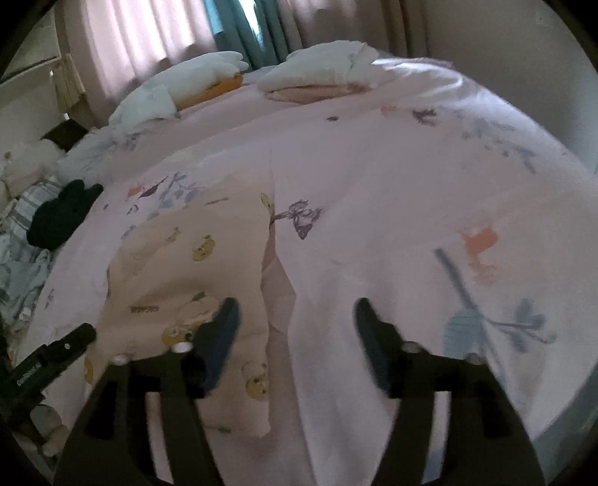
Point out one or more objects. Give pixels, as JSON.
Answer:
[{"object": "black cloth", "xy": [60, 213]}]

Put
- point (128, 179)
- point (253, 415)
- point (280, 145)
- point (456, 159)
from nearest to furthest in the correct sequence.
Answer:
1. point (253, 415)
2. point (456, 159)
3. point (280, 145)
4. point (128, 179)

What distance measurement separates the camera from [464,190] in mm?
201

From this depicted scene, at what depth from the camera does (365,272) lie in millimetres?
168

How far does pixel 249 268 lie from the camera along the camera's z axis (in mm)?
184

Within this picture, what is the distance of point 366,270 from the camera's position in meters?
0.169

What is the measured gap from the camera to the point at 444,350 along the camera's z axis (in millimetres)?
115

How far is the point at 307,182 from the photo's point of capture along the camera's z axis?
26.3 centimetres

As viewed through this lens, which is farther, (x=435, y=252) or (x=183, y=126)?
(x=183, y=126)

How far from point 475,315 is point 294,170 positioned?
0.257 m

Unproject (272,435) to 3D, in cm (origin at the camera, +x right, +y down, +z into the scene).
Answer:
(-1.5, 11.5, 10.5)

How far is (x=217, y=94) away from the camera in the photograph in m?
0.577

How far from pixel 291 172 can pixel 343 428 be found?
0.902 ft

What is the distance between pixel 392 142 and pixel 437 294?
239 millimetres

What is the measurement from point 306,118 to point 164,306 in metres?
0.405

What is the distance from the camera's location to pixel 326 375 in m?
0.126

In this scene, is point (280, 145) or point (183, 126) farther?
point (183, 126)

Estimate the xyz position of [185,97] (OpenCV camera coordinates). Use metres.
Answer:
(-0.357, -0.475, 0.561)
